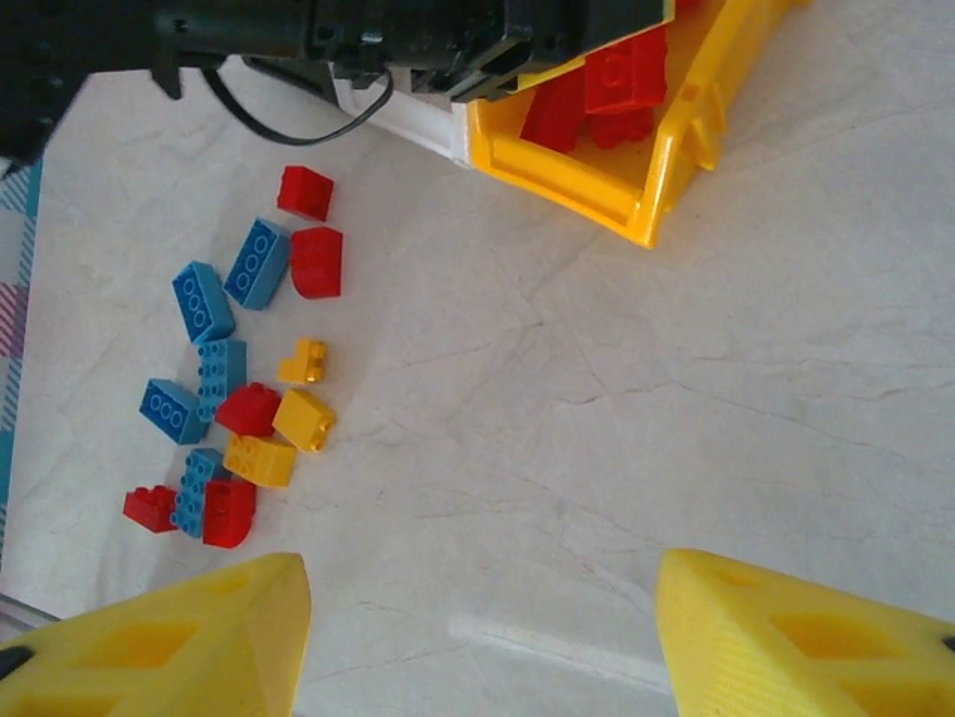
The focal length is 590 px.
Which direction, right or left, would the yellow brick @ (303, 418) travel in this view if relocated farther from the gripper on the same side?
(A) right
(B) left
(B)
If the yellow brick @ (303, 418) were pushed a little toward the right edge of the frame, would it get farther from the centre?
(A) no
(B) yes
(A)
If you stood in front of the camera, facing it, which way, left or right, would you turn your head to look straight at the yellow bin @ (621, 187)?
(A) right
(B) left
(B)
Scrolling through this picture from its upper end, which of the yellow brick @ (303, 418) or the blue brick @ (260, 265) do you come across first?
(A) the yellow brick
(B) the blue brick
(B)
